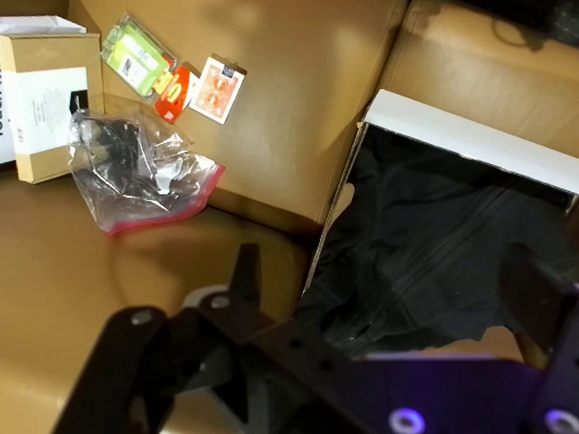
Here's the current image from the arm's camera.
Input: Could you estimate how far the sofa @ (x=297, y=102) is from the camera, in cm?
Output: 80.3 cm
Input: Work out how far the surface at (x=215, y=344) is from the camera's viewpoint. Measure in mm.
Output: 110 mm
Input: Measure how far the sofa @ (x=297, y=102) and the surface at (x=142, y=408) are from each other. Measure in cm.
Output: 76.2 cm
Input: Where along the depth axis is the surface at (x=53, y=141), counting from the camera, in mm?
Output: 783 mm
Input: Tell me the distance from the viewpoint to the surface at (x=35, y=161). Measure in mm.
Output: 768 mm
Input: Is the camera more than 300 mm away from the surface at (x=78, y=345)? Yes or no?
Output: yes
